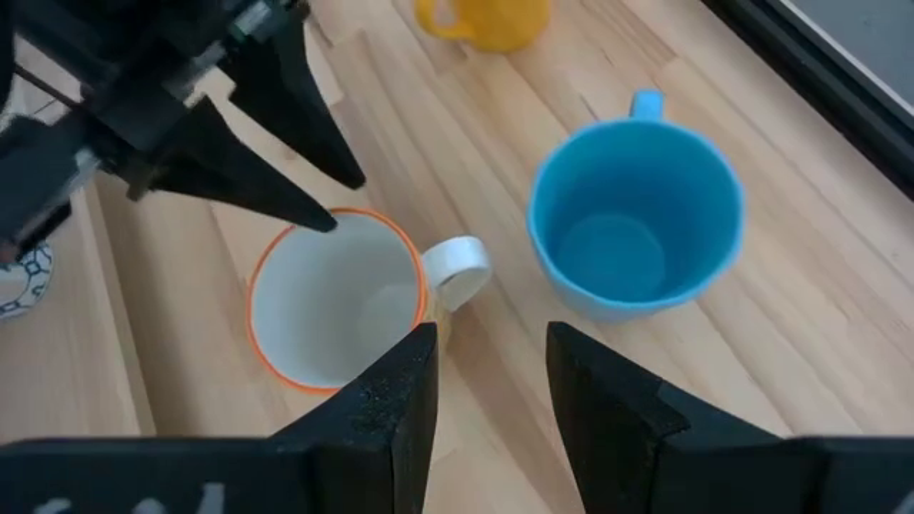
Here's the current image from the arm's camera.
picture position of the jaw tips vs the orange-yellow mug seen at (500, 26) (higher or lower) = Lower.
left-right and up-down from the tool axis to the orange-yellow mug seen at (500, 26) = 2.1 centimeters right, 9.6 centimeters up.
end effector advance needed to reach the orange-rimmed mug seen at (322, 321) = 12.6 centimeters.
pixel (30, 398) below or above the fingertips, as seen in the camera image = Below.
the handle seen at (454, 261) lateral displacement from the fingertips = 1.1 centimeters left.
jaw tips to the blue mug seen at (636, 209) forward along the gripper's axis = 17.1 centimeters.
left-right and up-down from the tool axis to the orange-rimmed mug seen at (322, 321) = 8.2 centimeters left, 6.2 centimeters down.
